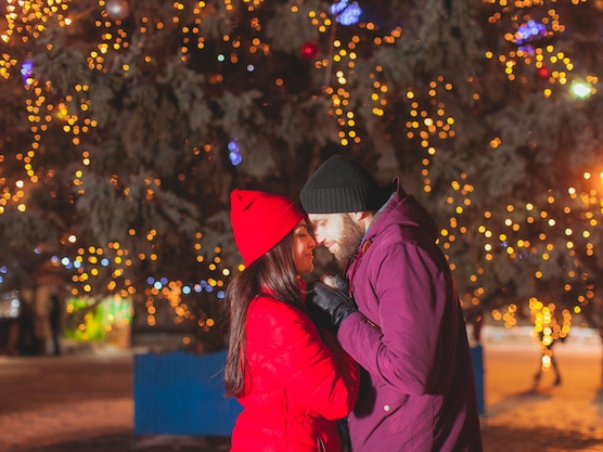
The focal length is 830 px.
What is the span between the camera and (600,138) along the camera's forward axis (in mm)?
6901

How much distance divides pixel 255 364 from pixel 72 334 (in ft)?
19.1

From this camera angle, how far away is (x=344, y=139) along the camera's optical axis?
24.2ft

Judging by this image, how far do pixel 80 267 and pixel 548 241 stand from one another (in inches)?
164

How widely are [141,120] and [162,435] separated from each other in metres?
3.36

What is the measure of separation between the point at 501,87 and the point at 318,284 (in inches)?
212

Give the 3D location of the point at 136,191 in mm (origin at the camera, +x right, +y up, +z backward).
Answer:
(-1306, 274, -6576)

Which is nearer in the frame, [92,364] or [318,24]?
[318,24]

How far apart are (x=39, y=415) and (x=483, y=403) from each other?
5436mm

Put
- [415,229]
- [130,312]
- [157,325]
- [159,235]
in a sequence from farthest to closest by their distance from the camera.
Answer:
1. [157,325]
2. [130,312]
3. [159,235]
4. [415,229]

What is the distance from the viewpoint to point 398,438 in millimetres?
2628

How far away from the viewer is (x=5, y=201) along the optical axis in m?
7.28

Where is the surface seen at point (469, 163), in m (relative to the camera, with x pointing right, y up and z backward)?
(1.45, 0.54, -7.14)

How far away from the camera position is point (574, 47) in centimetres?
771

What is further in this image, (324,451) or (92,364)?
(92,364)

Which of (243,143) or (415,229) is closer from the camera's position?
(415,229)

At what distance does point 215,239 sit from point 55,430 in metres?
3.76

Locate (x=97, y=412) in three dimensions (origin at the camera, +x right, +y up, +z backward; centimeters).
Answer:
(-264, -241, -1075)

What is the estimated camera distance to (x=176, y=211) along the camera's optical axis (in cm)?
679

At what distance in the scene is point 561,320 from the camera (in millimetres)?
7722

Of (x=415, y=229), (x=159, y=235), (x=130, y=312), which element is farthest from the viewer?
(x=130, y=312)

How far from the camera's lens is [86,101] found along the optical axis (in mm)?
6622

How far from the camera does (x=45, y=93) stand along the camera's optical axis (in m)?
7.07
